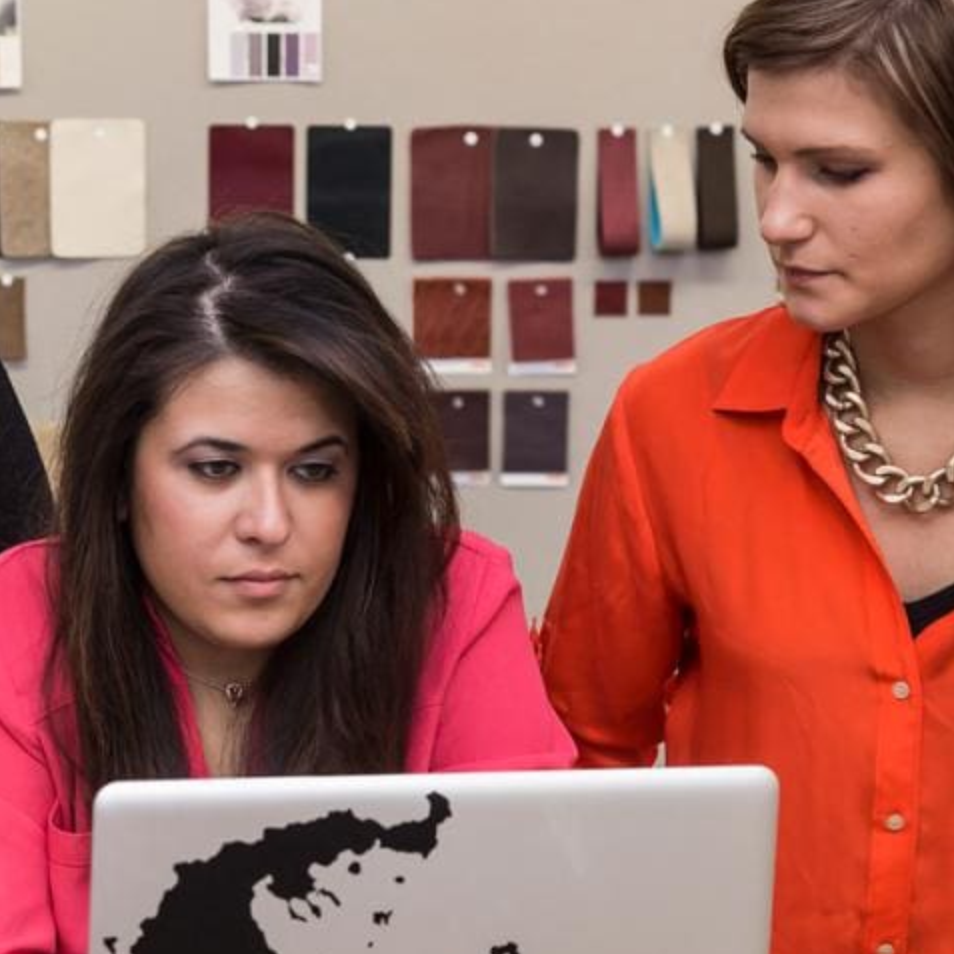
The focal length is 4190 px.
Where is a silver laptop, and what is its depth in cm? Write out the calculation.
Position in the image: (437, 941)
Edge pixels: (97, 941), (763, 941)
Size in pixels = 763 - 97 = 666 px
True size ≈ 33.3 cm
Distance = focal length · true size / size in pixels = 4190 · 33.3 / 666 = 209.5 cm
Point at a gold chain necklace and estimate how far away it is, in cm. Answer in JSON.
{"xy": [881, 459], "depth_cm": 268.1}
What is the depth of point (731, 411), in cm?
272.0
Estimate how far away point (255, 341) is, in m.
2.607
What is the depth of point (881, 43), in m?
2.574
